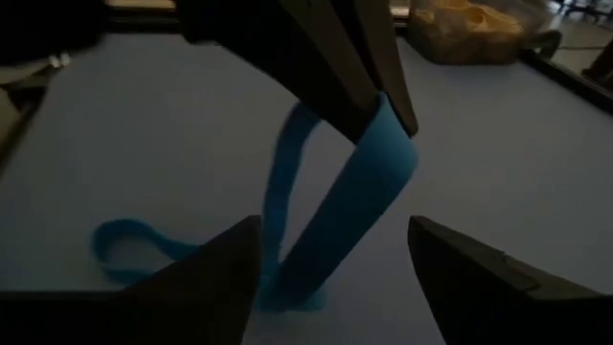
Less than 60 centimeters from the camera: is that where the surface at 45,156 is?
Yep.
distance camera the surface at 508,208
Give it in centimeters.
Around 28.2 centimeters.
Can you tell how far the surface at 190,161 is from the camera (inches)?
Around 11.2 inches.
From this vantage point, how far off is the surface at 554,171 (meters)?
Around 0.333 meters.
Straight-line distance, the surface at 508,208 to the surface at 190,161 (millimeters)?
Around 292 millimeters.
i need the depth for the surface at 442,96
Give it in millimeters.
Around 433 millimeters.
